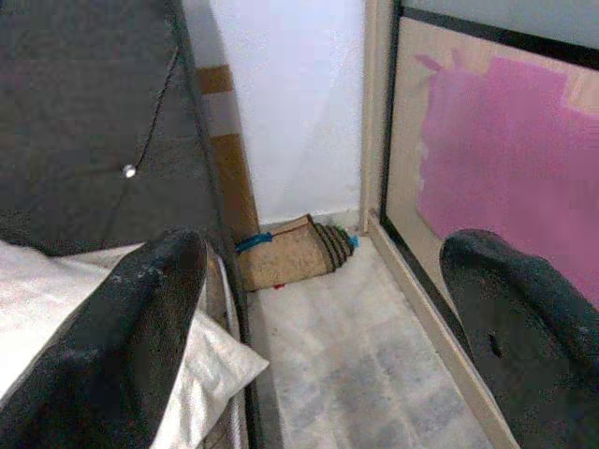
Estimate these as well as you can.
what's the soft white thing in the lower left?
it looks like a pillow lying on a bed.
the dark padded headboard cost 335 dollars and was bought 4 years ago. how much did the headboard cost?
the headboard cost 335 dollars.
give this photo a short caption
narrow gap between a bed and a wardrobe
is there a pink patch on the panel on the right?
yes, a big one
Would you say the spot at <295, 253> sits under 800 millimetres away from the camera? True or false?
False
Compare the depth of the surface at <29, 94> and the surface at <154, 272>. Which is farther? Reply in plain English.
In this photo, of the surface at <29, 94> and the surface at <154, 272>, the more distant one is the surface at <29, 94>.
